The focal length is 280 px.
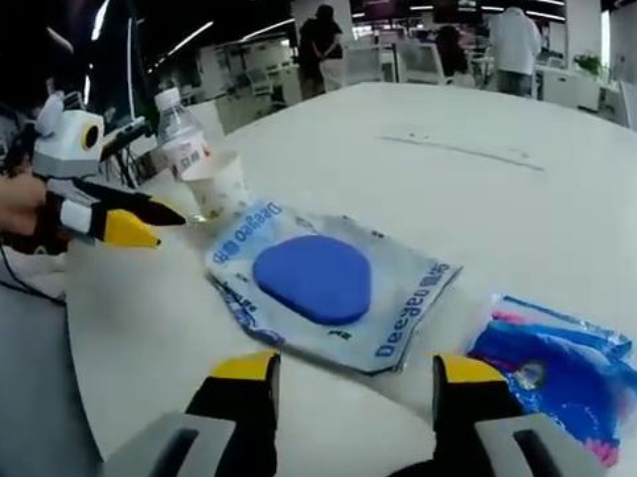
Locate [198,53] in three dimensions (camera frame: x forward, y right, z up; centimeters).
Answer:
(416.8, -242.8, 350.0)

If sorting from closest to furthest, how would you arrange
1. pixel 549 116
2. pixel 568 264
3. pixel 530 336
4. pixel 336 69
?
pixel 530 336
pixel 568 264
pixel 549 116
pixel 336 69

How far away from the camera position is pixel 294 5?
155.64 inches

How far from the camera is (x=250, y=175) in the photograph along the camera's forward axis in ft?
1.433

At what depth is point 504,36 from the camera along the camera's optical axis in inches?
59.56

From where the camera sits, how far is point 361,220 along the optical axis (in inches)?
11.07

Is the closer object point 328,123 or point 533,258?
point 533,258

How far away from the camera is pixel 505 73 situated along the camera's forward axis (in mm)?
1777

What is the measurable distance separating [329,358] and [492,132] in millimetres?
478

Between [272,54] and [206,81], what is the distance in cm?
134.9

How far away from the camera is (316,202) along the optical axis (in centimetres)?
32.4

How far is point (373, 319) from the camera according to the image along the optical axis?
17.6 centimetres

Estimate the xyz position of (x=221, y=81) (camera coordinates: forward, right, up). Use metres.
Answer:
(4.496, -1.932, 2.946)

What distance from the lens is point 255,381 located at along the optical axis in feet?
0.287

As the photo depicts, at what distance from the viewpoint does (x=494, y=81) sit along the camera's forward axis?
1.967m

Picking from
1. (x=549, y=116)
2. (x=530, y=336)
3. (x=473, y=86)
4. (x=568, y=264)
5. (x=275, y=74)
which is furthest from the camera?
(x=275, y=74)

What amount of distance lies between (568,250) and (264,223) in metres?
0.299

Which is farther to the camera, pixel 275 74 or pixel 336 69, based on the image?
pixel 275 74

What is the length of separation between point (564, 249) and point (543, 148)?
0.272 m

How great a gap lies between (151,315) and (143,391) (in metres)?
0.084

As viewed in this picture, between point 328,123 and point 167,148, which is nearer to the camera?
point 167,148

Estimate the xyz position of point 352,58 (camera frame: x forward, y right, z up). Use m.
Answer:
(2.392, 0.290, 1.814)

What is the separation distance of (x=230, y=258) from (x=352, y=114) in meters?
0.506
